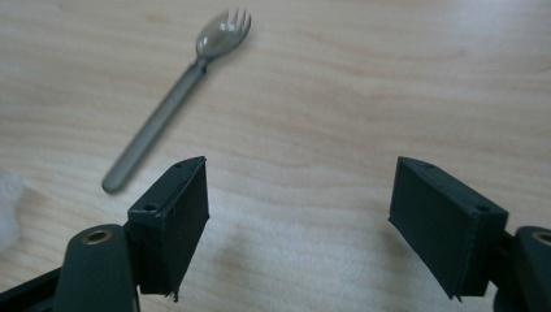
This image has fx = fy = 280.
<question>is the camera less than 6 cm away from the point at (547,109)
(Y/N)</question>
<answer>N.</answer>
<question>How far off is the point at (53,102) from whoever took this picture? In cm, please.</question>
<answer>17.1 cm.</answer>
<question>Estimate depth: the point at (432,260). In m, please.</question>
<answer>0.076 m.</answer>
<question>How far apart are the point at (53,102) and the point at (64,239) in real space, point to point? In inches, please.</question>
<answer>3.6 in.</answer>
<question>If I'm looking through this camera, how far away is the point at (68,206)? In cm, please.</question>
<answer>13.5 cm.</answer>
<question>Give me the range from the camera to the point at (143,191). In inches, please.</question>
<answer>5.2 in.</answer>
